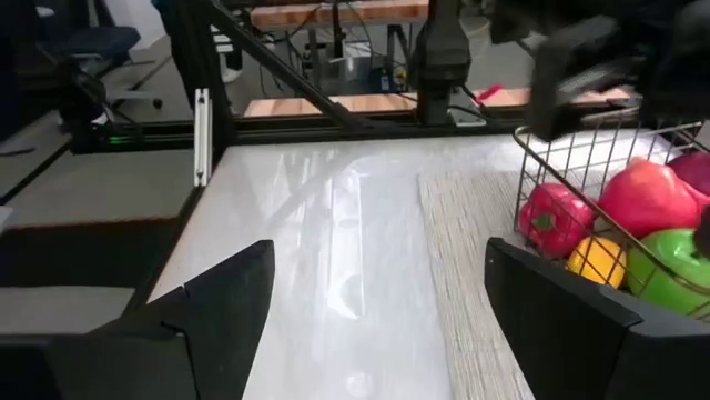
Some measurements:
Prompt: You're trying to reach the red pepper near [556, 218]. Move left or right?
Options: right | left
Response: right

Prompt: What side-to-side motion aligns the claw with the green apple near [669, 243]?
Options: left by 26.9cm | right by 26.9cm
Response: right by 26.9cm

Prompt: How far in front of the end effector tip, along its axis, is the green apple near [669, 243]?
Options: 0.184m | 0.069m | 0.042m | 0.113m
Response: 0.184m

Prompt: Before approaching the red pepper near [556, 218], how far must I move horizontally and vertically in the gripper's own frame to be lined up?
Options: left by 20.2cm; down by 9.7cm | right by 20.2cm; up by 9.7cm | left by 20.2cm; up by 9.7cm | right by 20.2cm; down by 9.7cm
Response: right by 20.2cm; down by 9.7cm

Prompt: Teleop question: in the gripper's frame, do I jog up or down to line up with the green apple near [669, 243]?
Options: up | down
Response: down

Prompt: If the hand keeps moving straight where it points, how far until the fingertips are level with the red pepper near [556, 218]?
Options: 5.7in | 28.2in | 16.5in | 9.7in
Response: 9.7in

